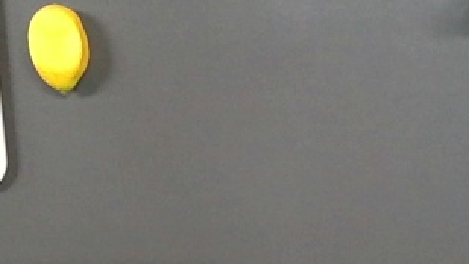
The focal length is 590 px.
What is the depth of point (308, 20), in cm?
61.0
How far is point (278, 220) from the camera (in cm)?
64.3
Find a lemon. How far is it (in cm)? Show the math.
Location: (55, 32)
Edges: (58, 5), (58, 90)
Apparent size = 90 - 5 = 85 px
True size ≈ 8.3 cm
Distance from the camera = focal length · true size / apparent size = 590 · 8.3 / 85 = 57.6 cm
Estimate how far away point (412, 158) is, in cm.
63.3
